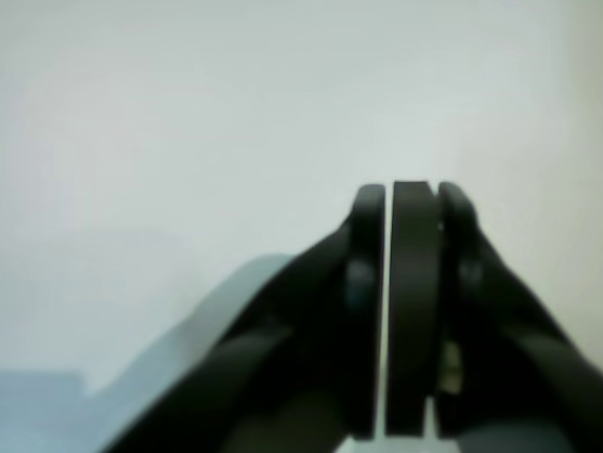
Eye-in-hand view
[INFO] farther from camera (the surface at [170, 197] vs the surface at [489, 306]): surface at [170, 197]
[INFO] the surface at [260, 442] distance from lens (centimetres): 7.2
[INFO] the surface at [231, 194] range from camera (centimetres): 17.6
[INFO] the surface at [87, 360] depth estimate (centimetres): 16.8
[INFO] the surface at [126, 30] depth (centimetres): 18.3
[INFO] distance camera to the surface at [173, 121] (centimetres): 17.9
